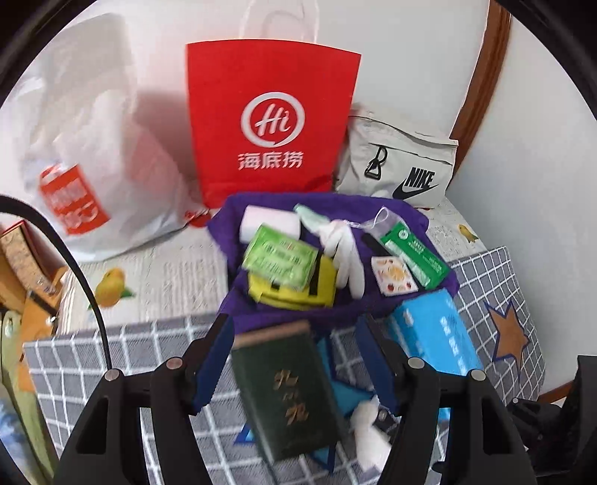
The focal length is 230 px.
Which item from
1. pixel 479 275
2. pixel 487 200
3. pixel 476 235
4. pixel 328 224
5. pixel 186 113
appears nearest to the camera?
pixel 328 224

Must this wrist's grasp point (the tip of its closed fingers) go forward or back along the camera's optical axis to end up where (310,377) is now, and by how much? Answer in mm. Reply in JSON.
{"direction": "forward", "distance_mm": 49}

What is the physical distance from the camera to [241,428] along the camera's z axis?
18.5 centimetres

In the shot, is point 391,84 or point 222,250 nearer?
point 222,250

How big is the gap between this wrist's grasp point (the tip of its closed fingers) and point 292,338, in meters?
0.08

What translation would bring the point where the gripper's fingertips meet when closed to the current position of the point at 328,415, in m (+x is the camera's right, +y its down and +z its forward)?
(0.029, 0.097, 0.029)

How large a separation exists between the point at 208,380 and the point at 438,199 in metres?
0.59

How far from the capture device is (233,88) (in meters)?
0.22

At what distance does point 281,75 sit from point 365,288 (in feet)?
1.00

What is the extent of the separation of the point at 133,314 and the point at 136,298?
23mm

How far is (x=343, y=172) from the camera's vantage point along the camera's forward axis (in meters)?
0.40

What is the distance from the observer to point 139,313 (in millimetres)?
241

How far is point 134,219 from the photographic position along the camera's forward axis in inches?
9.52

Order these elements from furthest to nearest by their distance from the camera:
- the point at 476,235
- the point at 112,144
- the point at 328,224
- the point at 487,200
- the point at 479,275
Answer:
the point at 487,200
the point at 476,235
the point at 479,275
the point at 328,224
the point at 112,144

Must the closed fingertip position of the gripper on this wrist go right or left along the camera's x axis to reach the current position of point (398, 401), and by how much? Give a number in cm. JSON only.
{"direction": "right", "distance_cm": 3.4}

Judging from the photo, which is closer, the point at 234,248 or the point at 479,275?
the point at 234,248

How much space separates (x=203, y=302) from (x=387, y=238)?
305mm

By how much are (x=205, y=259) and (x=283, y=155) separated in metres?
0.19

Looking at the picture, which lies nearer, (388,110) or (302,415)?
(302,415)

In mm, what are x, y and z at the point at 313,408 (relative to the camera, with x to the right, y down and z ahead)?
(16, 125, 162)

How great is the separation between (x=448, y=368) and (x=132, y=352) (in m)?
0.36

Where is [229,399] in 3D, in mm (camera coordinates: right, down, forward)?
(-69, 148, 202)

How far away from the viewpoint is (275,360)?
7.27 inches

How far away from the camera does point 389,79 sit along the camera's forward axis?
369 millimetres

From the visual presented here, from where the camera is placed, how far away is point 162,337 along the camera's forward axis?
0.711 ft

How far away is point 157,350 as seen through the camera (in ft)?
0.68

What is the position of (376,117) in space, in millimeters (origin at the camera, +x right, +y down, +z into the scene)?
(143, -250, 328)
